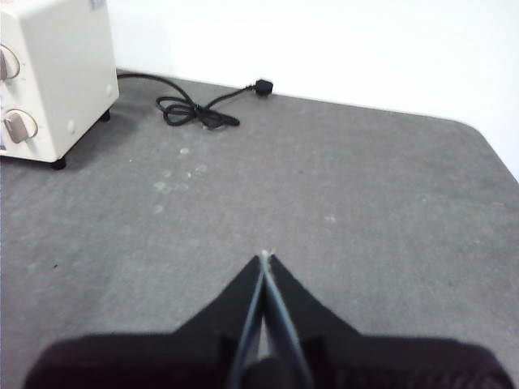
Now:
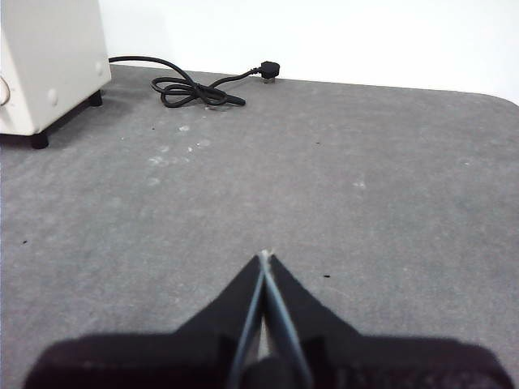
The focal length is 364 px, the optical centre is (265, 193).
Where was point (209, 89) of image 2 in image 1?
[207, 109]
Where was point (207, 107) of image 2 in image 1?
[204, 126]
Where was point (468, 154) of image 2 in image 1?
[427, 190]
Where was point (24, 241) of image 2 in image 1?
[55, 266]
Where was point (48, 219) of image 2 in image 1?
[72, 244]
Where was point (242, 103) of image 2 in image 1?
[237, 123]
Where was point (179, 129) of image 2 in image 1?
[180, 151]
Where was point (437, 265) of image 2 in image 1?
[380, 299]
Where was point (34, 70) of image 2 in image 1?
[57, 108]
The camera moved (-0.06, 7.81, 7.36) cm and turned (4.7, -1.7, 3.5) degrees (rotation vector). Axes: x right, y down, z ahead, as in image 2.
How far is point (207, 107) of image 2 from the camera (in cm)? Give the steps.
Same point in image 1: (204, 126)
Lens distortion: small
Without the rotation = (204, 126) rotated by (-4.7, 1.7, -3.5) degrees = (213, 160)
Parallax in y = 160 - 107 = 53 px
Pixels from centre = 160 - 193 = -33 px
Depth = (focal length * move down - pixels from centre * move ahead) / parallax = (364 * 7.81 - (-33) * 7.36) / 53 = (2842.84 - (-242.88)) / 53 = 3085.72 / 53 = 58.2 cm
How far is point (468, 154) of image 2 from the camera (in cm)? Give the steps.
Same point in image 1: (427, 190)
Lens distortion: small
Without the rotation = (427, 190) rotated by (-4.7, 1.7, -3.5) degrees = (441, 210)
Parallax in y = 210 - 154 = 56 px
Pixels from centre = 210 - 193 = 17 px
Depth = (focal length * move down - pixels from centre * move ahead) / parallax = (364 * 7.81 - 17 * 7.36) / 56 = (2842.84 - 125.12) / 56 = 2717.72 / 56 = 48.5 cm
